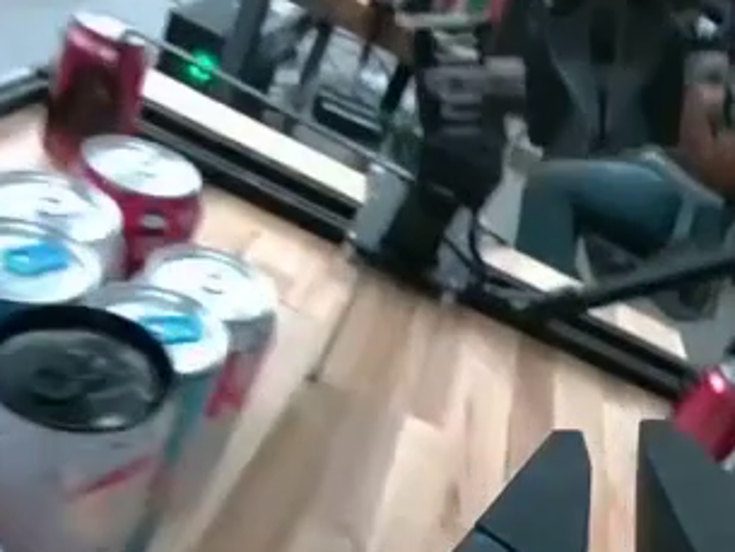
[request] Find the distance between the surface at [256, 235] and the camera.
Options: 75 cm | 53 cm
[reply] 75 cm
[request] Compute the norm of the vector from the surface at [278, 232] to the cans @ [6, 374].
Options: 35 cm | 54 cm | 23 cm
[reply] 54 cm
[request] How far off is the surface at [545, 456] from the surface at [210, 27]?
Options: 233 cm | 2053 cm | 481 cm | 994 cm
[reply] 233 cm
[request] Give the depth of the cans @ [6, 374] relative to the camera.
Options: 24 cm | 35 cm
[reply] 24 cm
